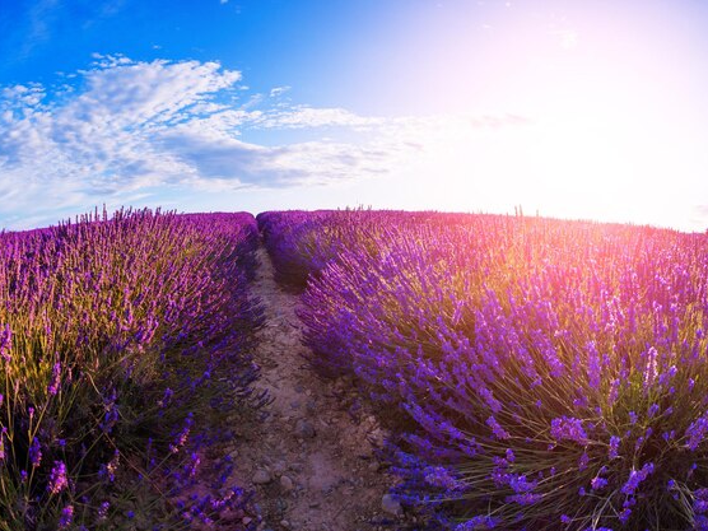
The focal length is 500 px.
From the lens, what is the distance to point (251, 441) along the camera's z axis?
2.92 meters

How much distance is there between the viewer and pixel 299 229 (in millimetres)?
8719

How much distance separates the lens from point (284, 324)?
17.3ft

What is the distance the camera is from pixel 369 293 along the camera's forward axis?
360 centimetres

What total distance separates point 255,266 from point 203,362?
212 inches

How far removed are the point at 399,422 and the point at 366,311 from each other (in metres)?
0.72

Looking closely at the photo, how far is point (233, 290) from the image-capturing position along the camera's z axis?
456cm

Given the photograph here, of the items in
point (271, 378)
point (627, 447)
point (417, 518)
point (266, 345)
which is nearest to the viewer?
point (627, 447)

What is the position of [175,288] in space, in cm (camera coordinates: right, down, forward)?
(-127, 16, 356)

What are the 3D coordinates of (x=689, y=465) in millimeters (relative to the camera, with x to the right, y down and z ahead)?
(1154, 688, 1722)

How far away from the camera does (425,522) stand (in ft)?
6.81

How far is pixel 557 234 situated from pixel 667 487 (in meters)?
3.80

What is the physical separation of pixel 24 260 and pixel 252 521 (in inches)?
110

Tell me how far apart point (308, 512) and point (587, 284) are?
183 centimetres

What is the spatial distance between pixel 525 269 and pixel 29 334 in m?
2.67

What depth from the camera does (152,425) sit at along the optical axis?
7.77 ft

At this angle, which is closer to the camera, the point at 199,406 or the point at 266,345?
the point at 199,406

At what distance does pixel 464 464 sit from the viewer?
1945 millimetres

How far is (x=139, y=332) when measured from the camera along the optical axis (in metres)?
2.58

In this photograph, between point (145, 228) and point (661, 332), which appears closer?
point (661, 332)

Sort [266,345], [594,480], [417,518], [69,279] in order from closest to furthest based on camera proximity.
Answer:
1. [594,480]
2. [417,518]
3. [69,279]
4. [266,345]

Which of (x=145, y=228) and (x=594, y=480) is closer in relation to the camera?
(x=594, y=480)

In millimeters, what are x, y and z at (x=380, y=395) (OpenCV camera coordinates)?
(141, 701, 2699)
